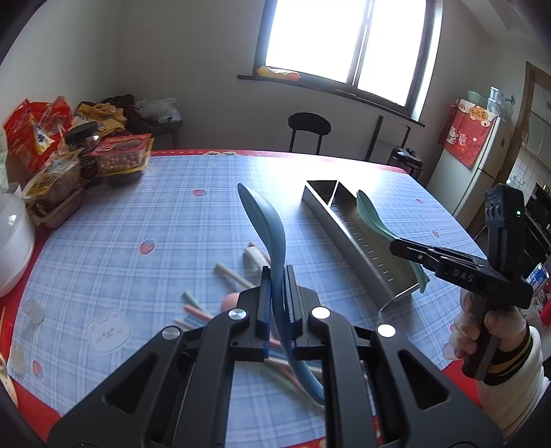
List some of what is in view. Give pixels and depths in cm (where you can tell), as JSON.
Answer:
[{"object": "blue spoon", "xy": [267, 221], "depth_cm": 11.7}, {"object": "black stool", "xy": [308, 126], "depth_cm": 110.2}, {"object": "green spoon", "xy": [372, 215], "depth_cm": 23.8}, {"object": "tray", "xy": [344, 238], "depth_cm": 31.0}, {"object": "white lidded container", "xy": [10, 241]}, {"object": "blue checked tablecloth", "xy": [138, 214], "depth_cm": 31.8}]

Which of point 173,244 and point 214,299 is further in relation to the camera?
point 173,244

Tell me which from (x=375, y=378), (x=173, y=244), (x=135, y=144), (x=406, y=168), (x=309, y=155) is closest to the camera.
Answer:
(x=375, y=378)

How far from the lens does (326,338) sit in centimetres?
6.7

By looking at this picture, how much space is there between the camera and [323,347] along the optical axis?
6.6cm

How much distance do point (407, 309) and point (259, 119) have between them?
122.6cm

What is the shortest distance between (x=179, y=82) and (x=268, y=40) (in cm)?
57.4

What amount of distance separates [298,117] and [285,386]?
1179 mm

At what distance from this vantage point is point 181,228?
1.028 ft

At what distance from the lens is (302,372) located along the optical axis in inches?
3.36

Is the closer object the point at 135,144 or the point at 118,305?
the point at 118,305

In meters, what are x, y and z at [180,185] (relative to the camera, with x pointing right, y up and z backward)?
(-0.196, 0.073, -0.402)

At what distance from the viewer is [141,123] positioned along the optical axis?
748 millimetres

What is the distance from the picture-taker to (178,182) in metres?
0.41

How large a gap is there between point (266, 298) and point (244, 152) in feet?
1.78

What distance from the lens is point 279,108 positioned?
1.16 metres

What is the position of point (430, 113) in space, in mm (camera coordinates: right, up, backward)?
(1379, 950, -1323)

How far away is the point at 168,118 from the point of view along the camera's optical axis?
84.4cm
